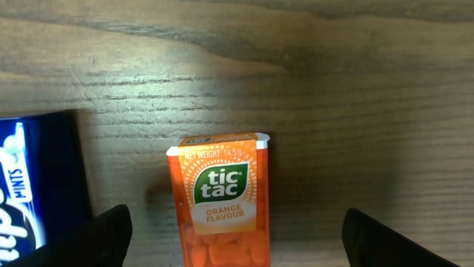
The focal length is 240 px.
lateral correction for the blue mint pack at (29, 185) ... Left by 2.8 inches
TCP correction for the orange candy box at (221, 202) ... Left by 0.2 inches and up by 0.5 inches
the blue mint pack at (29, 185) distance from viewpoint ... 3.3 inches
